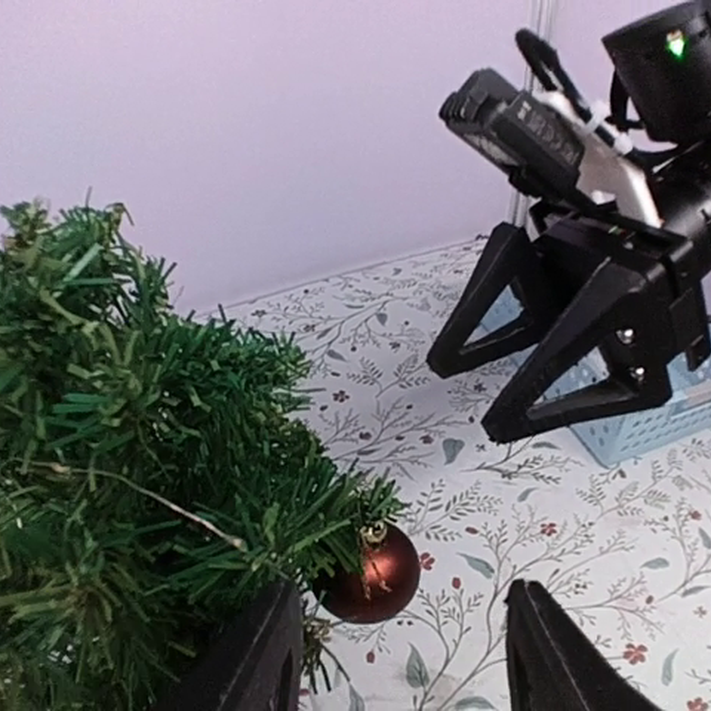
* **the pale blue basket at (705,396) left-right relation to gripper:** Right
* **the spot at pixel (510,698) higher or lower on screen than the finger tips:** Lower
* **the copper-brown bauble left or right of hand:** Left
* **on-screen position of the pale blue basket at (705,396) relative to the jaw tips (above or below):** Above
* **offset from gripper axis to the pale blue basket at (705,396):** 0.281 m right, 0.130 m down
